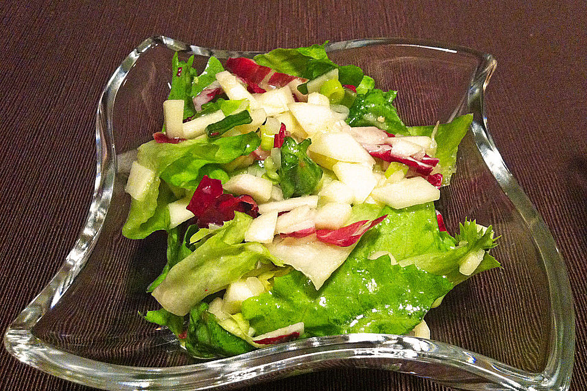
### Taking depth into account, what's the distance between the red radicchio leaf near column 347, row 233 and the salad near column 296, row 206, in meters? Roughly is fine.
0.03

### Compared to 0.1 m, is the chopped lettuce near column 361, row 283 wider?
no

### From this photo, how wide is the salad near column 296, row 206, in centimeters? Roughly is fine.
16

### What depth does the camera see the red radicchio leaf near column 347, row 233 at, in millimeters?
300

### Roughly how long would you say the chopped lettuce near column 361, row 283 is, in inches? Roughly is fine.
3

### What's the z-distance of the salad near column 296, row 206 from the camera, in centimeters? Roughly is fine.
31

